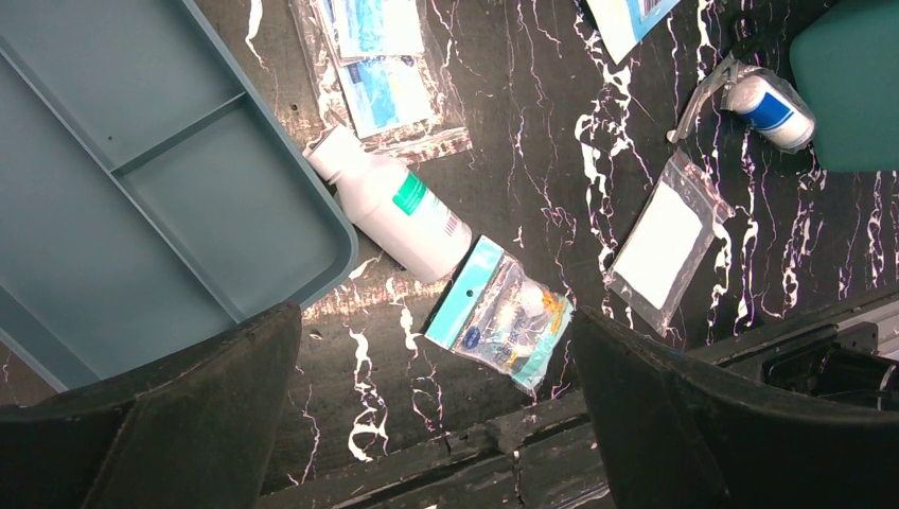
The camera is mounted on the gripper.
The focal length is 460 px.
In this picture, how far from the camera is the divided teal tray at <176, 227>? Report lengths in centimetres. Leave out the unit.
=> 24
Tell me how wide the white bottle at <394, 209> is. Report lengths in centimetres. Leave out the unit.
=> 4
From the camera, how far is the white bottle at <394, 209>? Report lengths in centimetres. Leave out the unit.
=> 25
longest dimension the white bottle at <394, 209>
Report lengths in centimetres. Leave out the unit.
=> 10
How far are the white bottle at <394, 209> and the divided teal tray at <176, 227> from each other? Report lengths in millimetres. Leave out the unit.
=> 118
